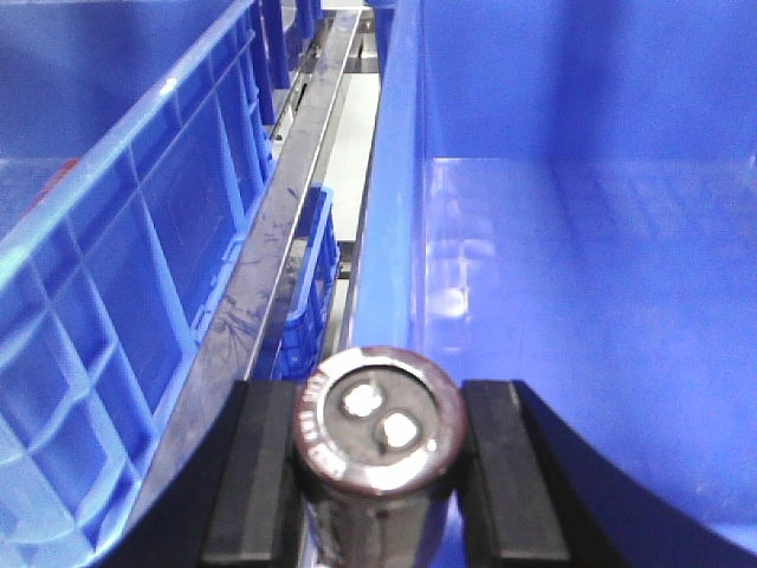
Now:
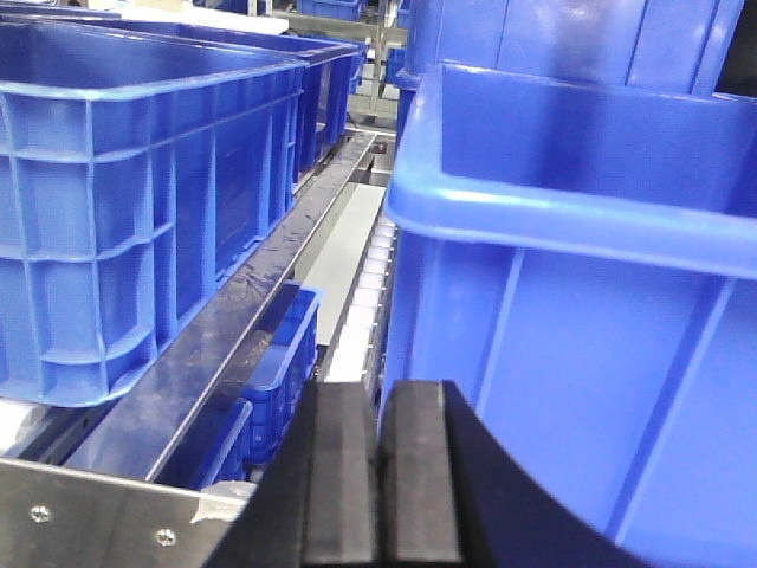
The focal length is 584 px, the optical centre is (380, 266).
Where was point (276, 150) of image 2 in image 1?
[234, 128]
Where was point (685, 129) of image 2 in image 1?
[732, 13]
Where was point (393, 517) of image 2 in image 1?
on the gripper
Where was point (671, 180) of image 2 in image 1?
[714, 78]
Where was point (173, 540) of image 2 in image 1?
out of view
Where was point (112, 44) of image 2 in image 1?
[19, 9]
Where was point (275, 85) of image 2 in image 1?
[214, 62]
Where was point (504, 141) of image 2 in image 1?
[507, 59]
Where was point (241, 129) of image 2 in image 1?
[182, 151]
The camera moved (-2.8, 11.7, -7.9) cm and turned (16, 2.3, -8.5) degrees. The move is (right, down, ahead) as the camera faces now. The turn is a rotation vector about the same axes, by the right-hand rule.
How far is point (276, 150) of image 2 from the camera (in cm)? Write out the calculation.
In image 1: (234, 128)
Lens distortion: small
With the camera's turn undone = (234, 128) rotated by (-16, -2.3, 8.5) degrees = (223, 271)
Disparity in y = 271 - 150 = 121 px
Pixels from centre = 271 - 266 = 5 px
Depth = (focal length × move down - pixels from centre × move ahead) / disparity = (584 × 11.7 - 5 × (-7.9)) / 121 = (6832.8 - (-39.5)) / 121 = 6872.3 / 121 = 56.8 cm
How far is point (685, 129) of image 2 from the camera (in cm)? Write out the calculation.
In image 1: (732, 13)
Lens distortion: small
With the camera's turn undone = (732, 13) rotated by (-16, -2.3, 8.5) degrees = (699, 240)
Disparity in y = 240 - 129 = 111 px
Pixels from centre = 240 - 266 = -26 px
Depth = (focal length × move down - pixels from centre × move ahead) / disparity = (584 × 11.7 - (-26) × (-7.9)) / 111 = (6832.8 - 205.4) / 111 = 6627.4 / 111 = 59.7 cm
